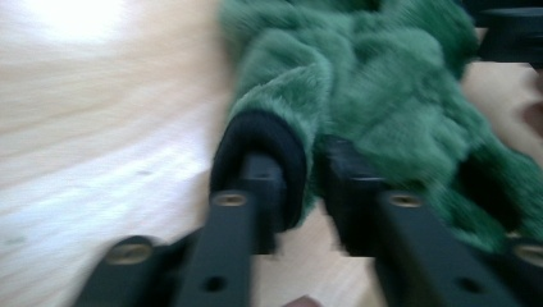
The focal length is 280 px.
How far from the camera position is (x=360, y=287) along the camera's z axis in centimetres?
12.3

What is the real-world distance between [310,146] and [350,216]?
0.029 m

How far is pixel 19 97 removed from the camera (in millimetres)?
97

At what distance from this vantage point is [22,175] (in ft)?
0.289

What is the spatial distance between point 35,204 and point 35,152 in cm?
1.8

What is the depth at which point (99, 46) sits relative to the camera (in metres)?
0.118

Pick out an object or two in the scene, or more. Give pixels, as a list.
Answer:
- black ribbed band [256,136]

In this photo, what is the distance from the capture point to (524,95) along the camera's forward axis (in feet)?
1.055

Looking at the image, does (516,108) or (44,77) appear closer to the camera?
(44,77)

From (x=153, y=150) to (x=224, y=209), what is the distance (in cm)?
5.8

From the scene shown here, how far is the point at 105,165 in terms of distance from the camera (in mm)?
100

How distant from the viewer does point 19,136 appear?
9.2 cm

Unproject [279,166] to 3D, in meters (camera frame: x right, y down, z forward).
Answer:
(0.002, 0.004, 0.086)

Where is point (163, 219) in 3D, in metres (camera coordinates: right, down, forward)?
(-0.039, 0.024, 0.101)

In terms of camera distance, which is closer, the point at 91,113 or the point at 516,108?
the point at 91,113

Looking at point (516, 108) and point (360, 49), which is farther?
point (516, 108)

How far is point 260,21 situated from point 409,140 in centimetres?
8.0

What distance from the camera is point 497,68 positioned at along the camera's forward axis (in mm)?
323
